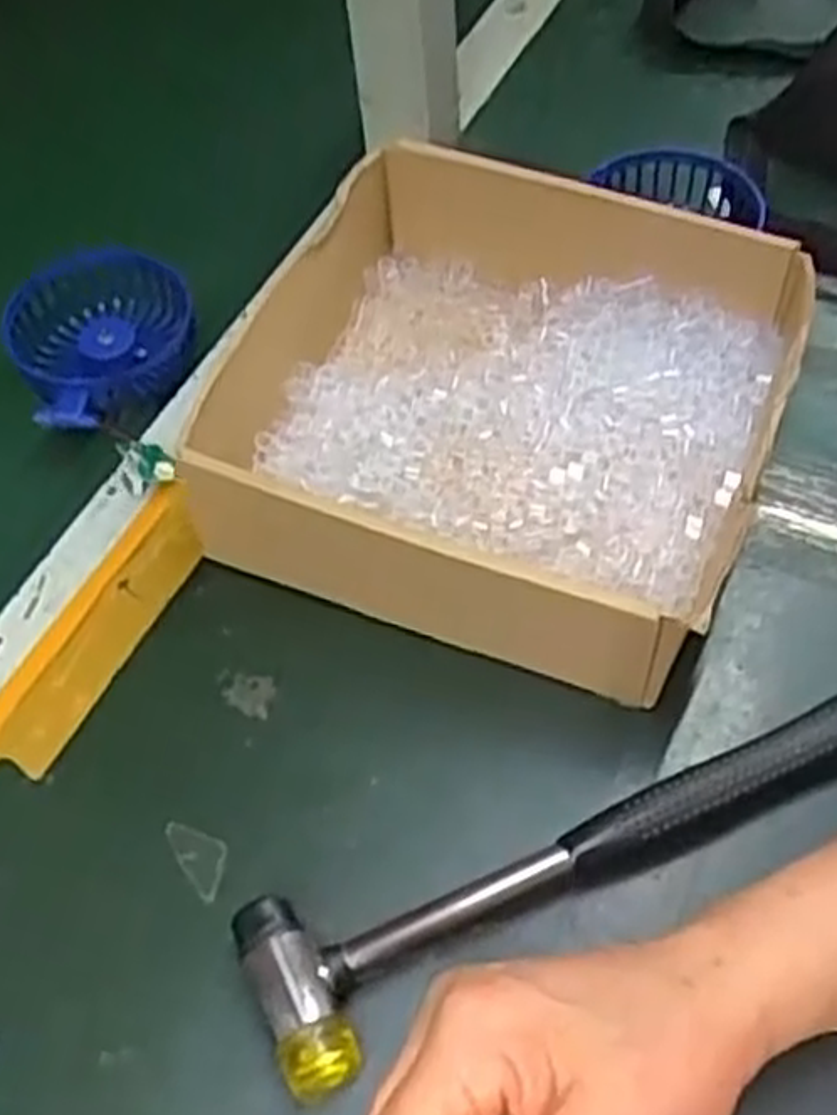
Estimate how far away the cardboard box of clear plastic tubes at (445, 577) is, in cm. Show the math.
Edges: (231, 341), (752, 519)
Actual size ≈ 23.4 cm
Apparent size = √((752 - 231)² + (519 - 341)²) = 551 px
Focal length ≈ 1200 px
Depth = focal length × actual size / apparent size = 1200 × 23.4 / 551 = 51.0 cm
